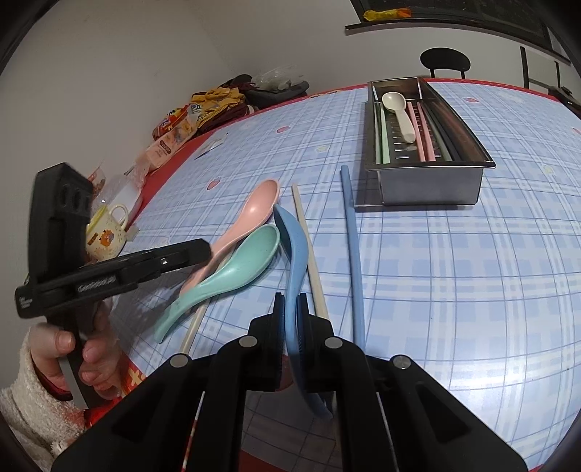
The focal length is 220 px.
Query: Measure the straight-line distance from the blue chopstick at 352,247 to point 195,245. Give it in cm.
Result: A straight line from the blue chopstick at 352,247 to point 195,245 would be 11.8 centimetres long.
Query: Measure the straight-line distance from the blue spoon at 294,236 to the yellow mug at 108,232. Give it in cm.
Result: A straight line from the blue spoon at 294,236 to the yellow mug at 108,232 would be 37.5 centimetres long.
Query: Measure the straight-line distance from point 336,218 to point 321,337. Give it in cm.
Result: A straight line from point 336,218 to point 321,337 would be 11.2 centimetres long.
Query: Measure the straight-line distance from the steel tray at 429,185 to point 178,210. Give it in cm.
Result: A straight line from the steel tray at 429,185 to point 178,210 would be 33.8 centimetres long.
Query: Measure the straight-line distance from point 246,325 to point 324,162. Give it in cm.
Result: A straight line from point 246,325 to point 324,162 would be 19.0 centimetres long.
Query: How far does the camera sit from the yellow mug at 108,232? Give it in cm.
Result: The distance from the camera to the yellow mug at 108,232 is 31.4 centimetres.
